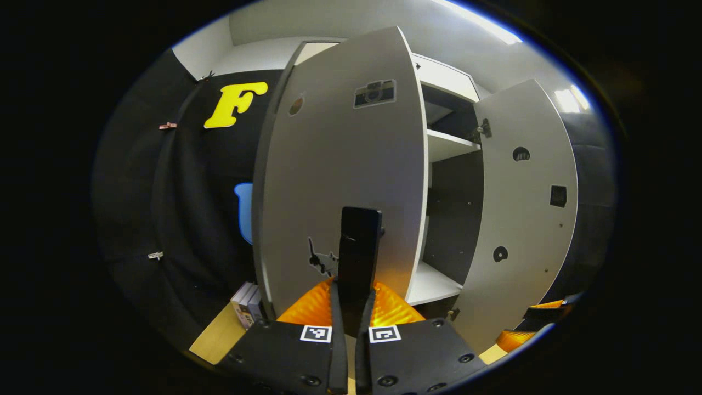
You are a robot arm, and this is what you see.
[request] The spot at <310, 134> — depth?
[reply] It's 15.7cm away.
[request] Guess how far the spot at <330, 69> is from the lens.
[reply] Roughly 15.5cm from the viewpoint.
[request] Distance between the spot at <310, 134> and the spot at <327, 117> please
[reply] Looks like 2.5cm.
